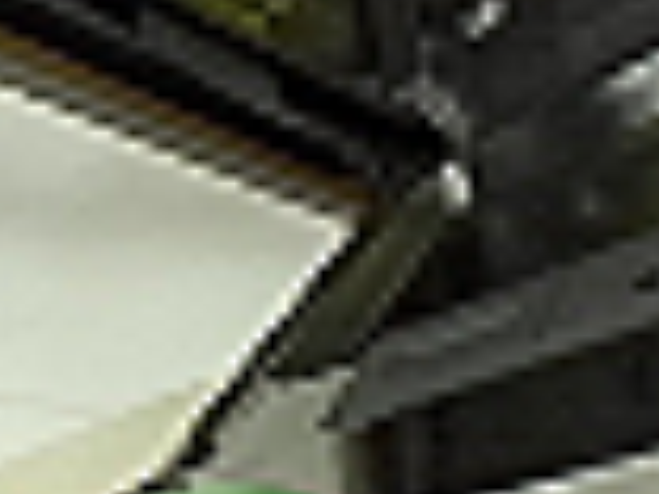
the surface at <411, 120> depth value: 915mm
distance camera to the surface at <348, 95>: 877mm
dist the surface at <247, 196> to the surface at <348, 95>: 117mm
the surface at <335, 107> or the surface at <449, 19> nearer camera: the surface at <335, 107>
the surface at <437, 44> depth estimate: 1011mm
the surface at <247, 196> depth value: 920mm
